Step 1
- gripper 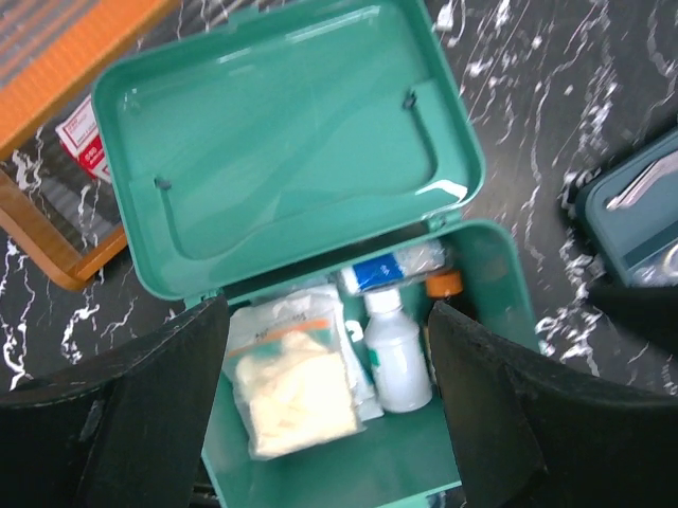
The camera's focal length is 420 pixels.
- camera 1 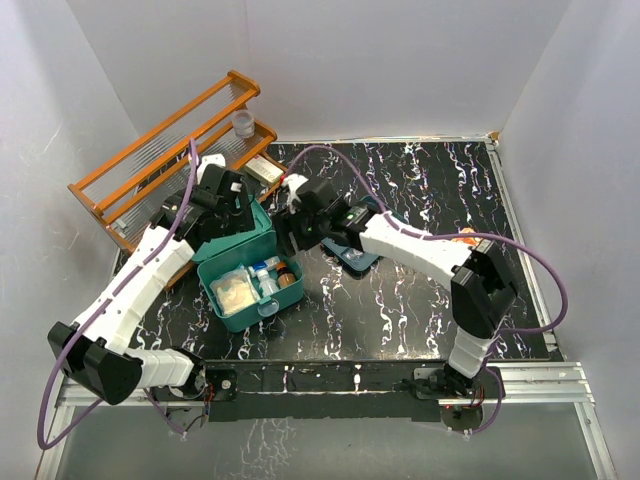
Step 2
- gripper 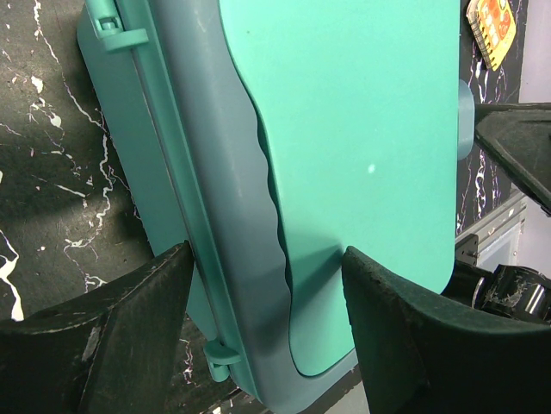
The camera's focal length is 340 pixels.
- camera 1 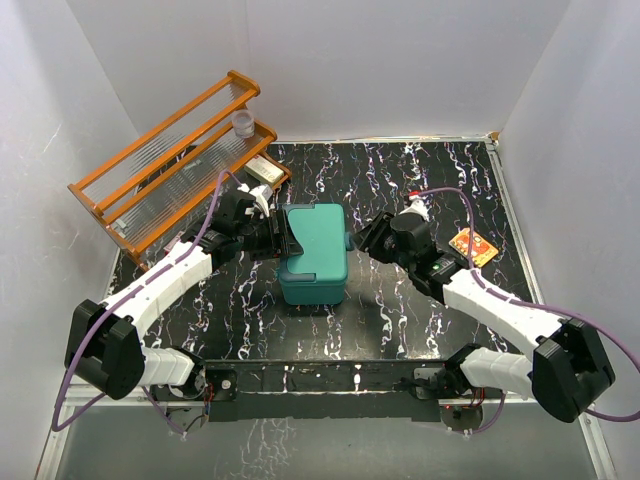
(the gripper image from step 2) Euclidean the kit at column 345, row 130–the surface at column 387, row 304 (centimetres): 7.2
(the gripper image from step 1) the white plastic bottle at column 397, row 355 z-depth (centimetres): 32.9
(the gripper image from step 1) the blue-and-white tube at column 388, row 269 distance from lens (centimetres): 32.8
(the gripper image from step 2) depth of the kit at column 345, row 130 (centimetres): 13.3
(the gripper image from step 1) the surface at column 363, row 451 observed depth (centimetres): 31.4
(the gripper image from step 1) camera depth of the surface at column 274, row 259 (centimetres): 24.9
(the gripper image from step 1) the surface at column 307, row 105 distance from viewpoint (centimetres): 27.1
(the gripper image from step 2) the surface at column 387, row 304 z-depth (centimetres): 8.9
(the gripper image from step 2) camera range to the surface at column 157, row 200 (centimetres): 15.9
